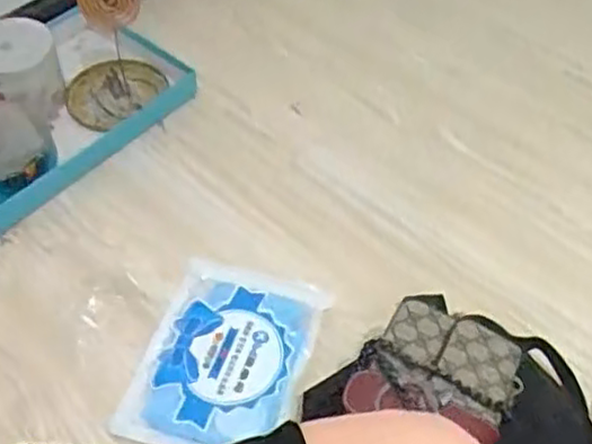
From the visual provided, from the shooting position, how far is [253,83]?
1.148 meters

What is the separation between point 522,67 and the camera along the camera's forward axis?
1.187m

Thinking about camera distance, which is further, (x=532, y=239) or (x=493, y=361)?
(x=532, y=239)

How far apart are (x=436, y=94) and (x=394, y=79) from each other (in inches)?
2.88

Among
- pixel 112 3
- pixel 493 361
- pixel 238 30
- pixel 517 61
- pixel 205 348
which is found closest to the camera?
pixel 493 361

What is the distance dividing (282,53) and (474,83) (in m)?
0.308

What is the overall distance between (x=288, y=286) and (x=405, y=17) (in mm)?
519

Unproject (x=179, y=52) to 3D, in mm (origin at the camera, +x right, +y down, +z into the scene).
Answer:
(-168, -245, 1098)

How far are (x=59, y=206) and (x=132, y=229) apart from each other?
107 millimetres

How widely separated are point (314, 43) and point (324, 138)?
0.625 feet

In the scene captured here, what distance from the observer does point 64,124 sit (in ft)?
3.619

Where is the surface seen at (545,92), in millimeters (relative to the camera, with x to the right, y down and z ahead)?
(397, -205, 1203)

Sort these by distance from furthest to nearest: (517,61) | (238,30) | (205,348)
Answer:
(517,61) > (238,30) > (205,348)

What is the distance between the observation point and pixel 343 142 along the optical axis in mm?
1007

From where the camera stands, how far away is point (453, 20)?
1174mm

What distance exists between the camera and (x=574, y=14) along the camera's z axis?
116.8cm

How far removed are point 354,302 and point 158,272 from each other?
10.16 inches

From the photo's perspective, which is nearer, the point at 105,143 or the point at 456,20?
the point at 105,143

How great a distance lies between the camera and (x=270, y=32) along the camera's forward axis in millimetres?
1104

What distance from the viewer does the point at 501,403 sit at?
0.660 metres

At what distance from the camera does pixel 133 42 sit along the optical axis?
1.083 m

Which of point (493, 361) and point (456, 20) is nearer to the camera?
point (493, 361)

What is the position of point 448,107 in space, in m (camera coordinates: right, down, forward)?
(0.240, -0.180, 1.191)
